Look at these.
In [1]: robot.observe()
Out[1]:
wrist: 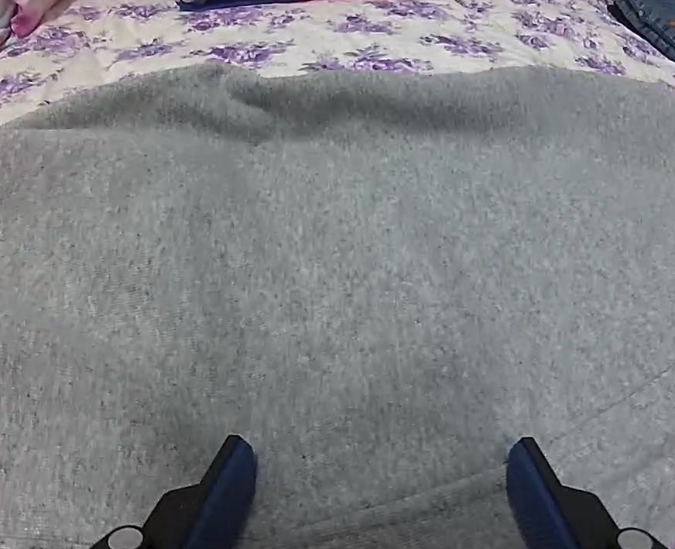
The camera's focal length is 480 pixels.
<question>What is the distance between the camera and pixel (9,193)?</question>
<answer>~141 mm</answer>
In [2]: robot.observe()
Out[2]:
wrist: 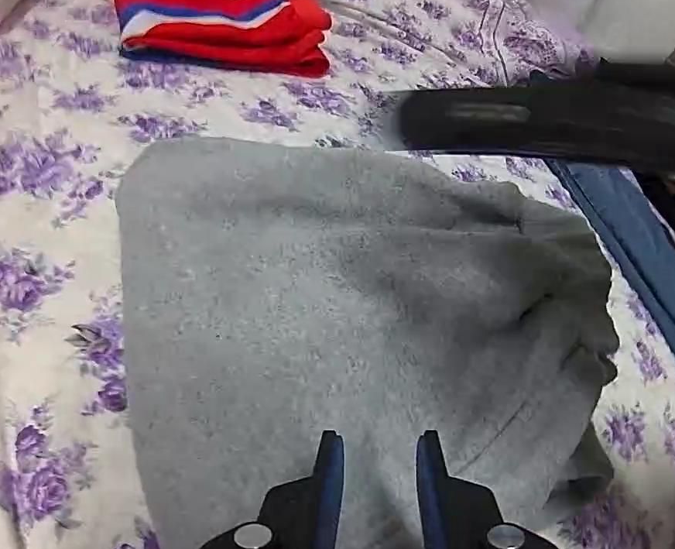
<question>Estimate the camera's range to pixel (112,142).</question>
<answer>~294 mm</answer>
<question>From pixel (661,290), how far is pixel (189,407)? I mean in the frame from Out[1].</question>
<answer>~166 mm</answer>
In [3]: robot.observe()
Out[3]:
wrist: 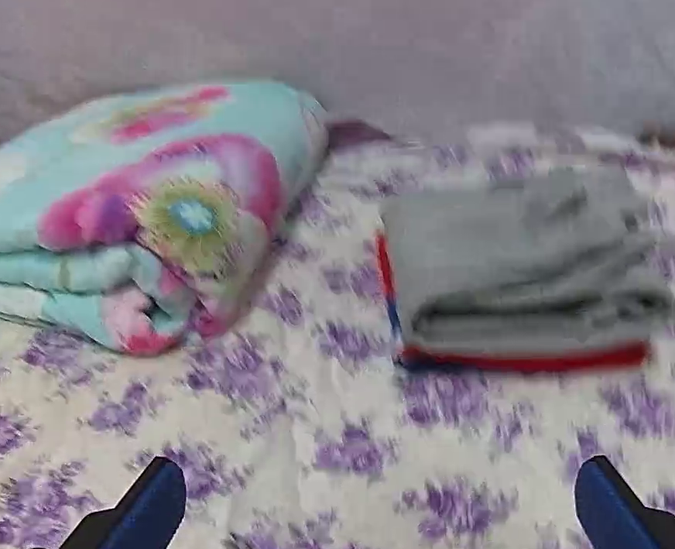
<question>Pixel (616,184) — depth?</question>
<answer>~350 mm</answer>
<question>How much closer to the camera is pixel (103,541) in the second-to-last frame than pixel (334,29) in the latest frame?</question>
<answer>456 mm</answer>
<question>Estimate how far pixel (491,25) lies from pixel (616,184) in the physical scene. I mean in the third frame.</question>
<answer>~334 mm</answer>
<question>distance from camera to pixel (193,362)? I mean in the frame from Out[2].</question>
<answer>~167 mm</answer>
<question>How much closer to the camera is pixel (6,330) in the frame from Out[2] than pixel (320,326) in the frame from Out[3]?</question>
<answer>199 mm</answer>
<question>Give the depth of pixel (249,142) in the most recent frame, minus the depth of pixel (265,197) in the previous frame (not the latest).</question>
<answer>224 mm</answer>
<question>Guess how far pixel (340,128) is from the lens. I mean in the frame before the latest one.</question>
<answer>~423 mm</answer>
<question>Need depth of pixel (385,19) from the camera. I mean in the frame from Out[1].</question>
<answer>~348 mm</answer>
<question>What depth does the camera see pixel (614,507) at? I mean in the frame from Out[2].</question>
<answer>~237 mm</answer>
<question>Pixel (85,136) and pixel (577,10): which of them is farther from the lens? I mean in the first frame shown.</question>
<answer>pixel (577,10)</answer>
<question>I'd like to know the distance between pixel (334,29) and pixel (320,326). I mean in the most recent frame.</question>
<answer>~437 mm</answer>
